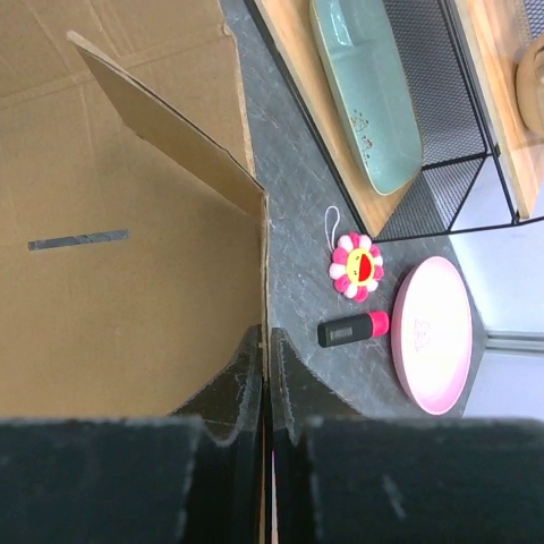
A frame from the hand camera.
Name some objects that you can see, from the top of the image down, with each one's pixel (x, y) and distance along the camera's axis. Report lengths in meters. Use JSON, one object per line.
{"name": "green tray", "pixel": [360, 60], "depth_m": 0.458}
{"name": "flower keychain", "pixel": [356, 269], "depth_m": 0.456}
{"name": "pink plate", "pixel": [432, 332], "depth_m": 0.591}

